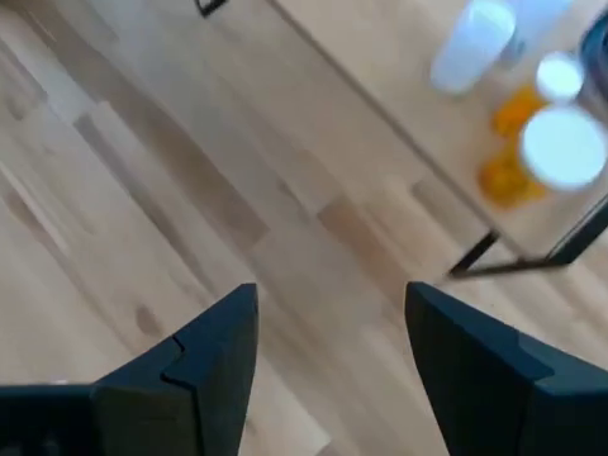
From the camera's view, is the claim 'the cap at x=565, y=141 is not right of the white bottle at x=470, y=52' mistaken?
yes
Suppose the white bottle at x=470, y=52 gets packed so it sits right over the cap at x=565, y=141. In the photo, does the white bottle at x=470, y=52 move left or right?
right
